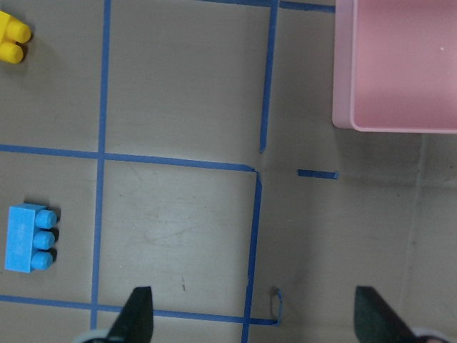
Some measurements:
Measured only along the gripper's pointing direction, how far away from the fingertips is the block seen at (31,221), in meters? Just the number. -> 0.313
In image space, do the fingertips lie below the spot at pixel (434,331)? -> no
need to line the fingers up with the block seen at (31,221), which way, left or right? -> left
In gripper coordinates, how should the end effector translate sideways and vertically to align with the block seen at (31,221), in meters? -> 0.304 to the left, then 0.048 down
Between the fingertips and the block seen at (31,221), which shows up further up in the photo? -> the block seen at (31,221)
